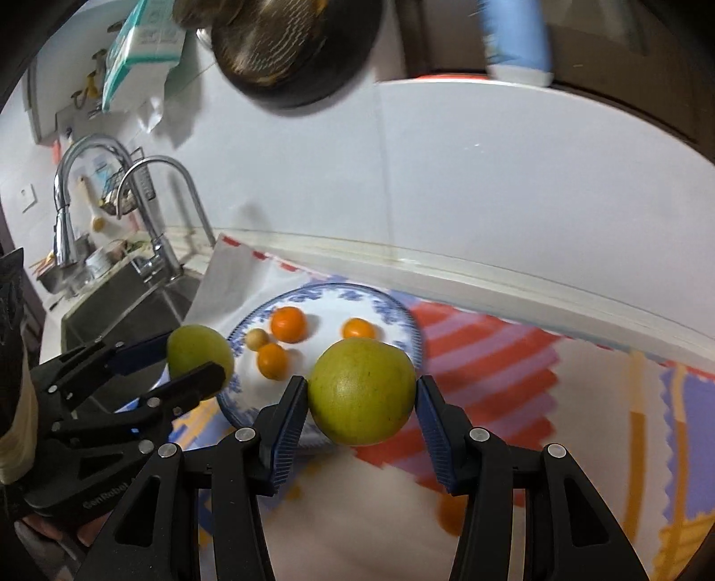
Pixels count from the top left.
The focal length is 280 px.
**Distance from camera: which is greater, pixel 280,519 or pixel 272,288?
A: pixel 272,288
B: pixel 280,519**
A

